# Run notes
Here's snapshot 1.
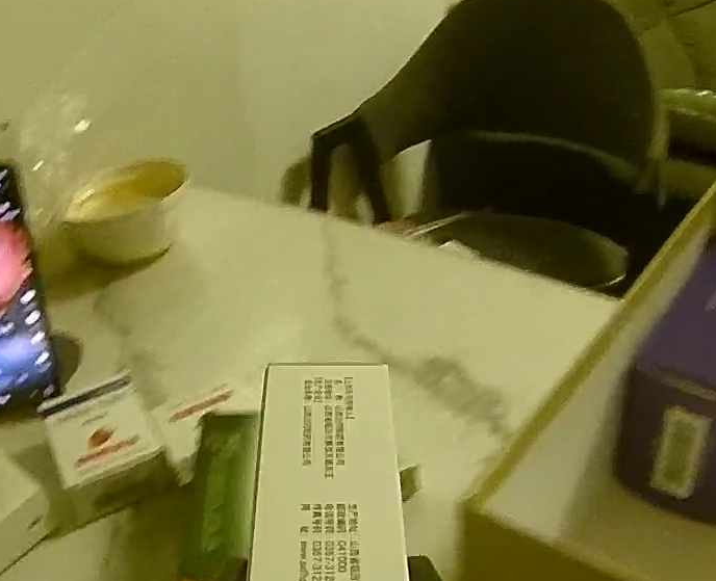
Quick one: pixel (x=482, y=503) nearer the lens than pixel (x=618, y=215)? Yes.
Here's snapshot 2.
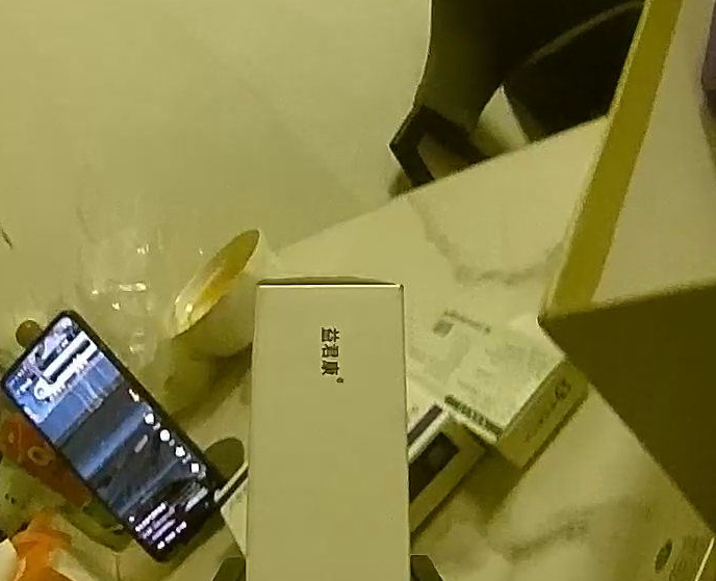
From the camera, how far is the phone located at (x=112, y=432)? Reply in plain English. It's roughly 18.9 in from the lens.
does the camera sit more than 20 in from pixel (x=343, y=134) Yes.
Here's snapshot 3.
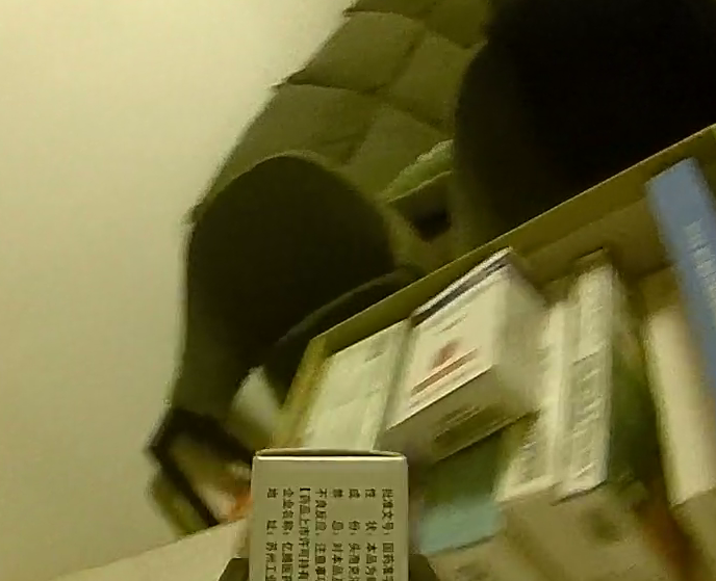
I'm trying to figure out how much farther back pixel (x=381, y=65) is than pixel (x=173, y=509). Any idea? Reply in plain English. Roughly 31.9 in.
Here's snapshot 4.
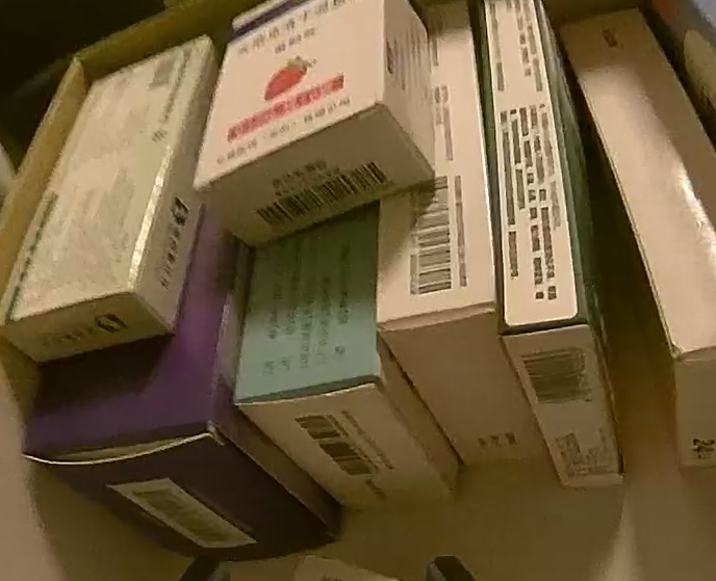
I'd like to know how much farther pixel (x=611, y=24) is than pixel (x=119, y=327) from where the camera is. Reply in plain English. 1.6 in behind.
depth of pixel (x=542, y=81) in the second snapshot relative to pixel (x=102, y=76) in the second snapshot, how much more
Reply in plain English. 14.2 in.
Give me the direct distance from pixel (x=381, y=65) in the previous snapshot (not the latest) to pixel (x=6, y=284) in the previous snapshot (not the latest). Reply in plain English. 47.6 in or so.
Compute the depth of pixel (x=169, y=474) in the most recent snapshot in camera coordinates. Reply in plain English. I'd say 7.7 in.
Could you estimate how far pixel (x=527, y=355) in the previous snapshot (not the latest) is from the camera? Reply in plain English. I'd say 12.8 in.
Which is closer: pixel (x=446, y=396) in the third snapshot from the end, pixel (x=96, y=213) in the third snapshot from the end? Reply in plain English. The nearer one is pixel (x=446, y=396) in the third snapshot from the end.
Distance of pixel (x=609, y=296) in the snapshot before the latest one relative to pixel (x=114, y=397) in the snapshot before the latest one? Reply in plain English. It's about 40.0 in.
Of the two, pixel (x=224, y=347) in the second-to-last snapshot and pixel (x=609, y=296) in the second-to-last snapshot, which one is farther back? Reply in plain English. Pixel (x=224, y=347) in the second-to-last snapshot, it's more distant.
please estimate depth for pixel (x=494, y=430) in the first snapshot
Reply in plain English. Somewhere near 16.9 in.
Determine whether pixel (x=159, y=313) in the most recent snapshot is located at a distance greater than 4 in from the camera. Yes.
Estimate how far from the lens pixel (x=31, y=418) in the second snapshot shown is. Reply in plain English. Around 18.8 in.
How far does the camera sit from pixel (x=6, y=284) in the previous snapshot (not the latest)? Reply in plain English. About 44.0 in.
